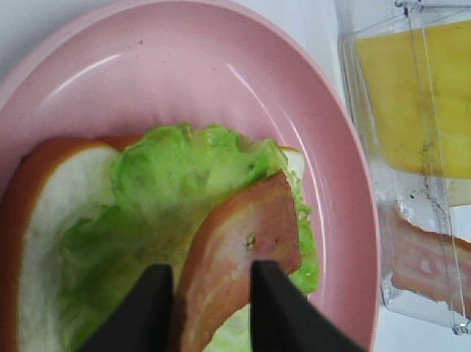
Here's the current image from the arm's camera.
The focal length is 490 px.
How far am I from the pink plate at pixel (x=168, y=58), measured at the fingertips? -> Approximately 105 mm
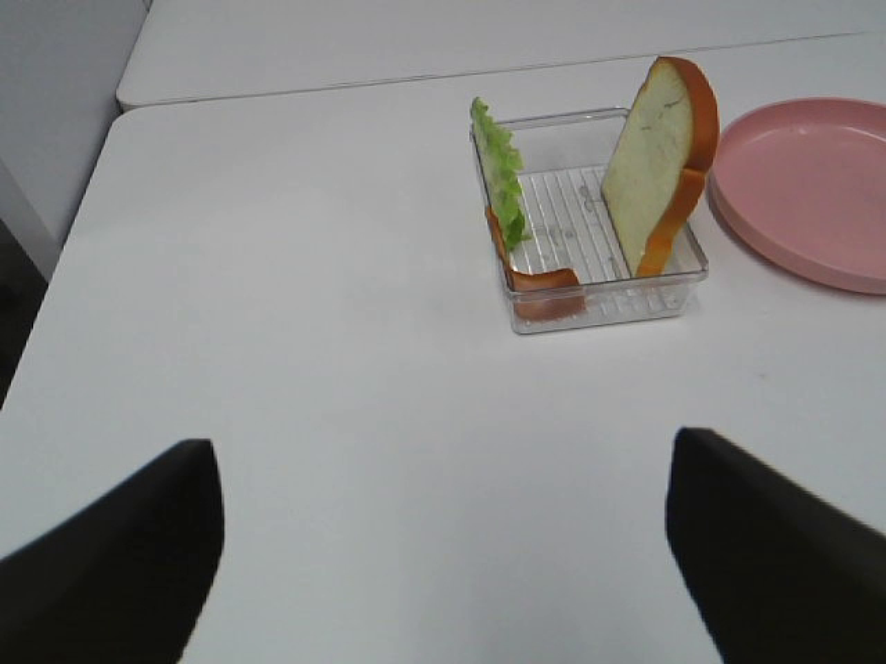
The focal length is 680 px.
How far am I from the lettuce at pixel (x=500, y=158), measured at the fingertips? -> Approximately 385 mm
